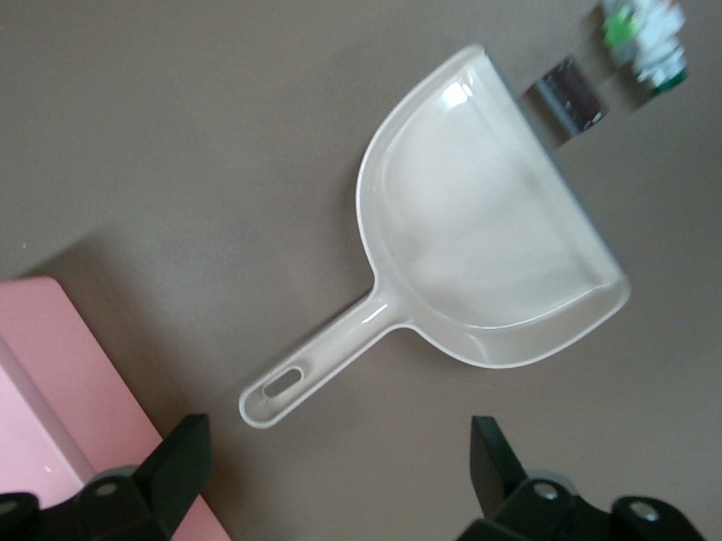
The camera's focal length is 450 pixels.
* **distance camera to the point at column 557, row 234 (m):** 0.367
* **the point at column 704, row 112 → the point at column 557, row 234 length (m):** 0.150
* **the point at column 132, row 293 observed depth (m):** 0.382
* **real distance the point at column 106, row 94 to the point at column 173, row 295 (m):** 0.170
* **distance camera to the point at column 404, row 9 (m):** 0.345
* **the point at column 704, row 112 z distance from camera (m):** 0.354
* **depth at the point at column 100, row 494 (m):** 0.103
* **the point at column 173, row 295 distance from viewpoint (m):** 0.383
